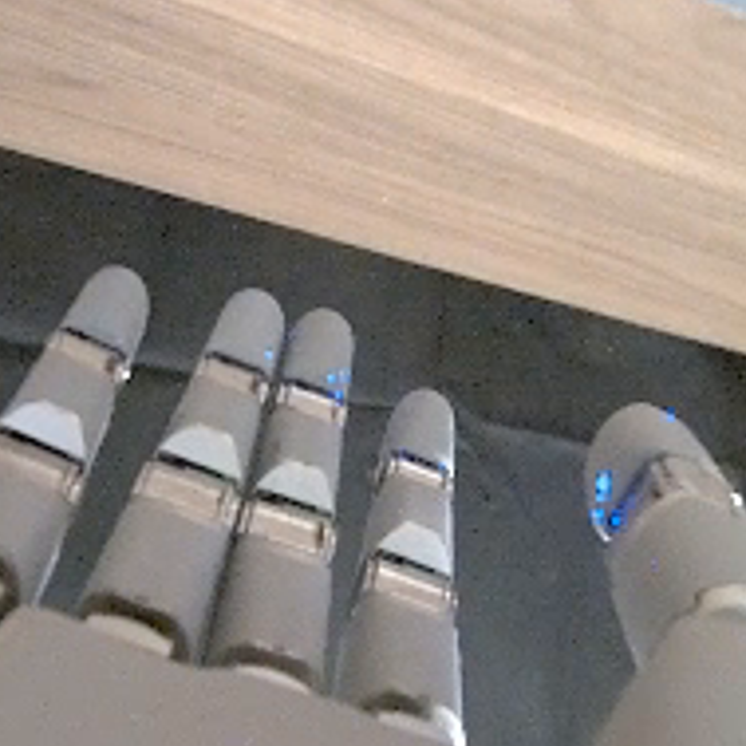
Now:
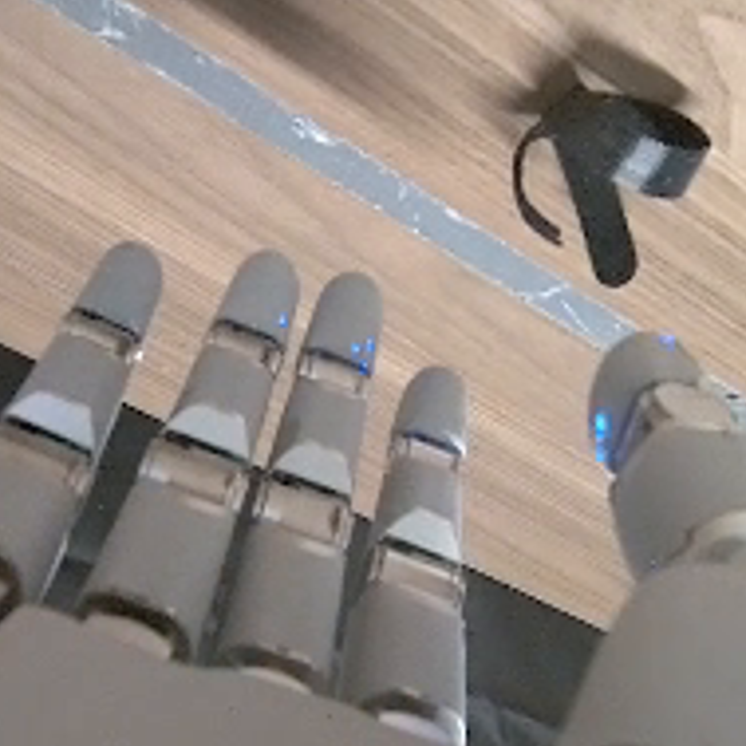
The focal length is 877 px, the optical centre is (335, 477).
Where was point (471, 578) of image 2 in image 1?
[693, 349]
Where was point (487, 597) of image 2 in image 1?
[712, 366]
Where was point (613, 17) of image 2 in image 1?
out of view
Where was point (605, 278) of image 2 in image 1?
out of view
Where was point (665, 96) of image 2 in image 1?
out of view
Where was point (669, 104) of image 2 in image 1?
out of view
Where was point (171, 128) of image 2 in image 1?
out of view
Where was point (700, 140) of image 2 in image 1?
out of view
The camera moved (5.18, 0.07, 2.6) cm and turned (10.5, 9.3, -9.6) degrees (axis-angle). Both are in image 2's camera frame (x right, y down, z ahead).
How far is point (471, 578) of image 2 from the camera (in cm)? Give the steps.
Match in image 1: (693, 349)
Lens distortion: small, but non-square pixels can throw off triangulation
Depth by eye ≈ 60.9 cm
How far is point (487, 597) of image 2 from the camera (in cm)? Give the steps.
Match in image 1: (712, 366)
Lens distortion: small, but non-square pixels can throw off triangulation
Depth by eye ≈ 61.1 cm
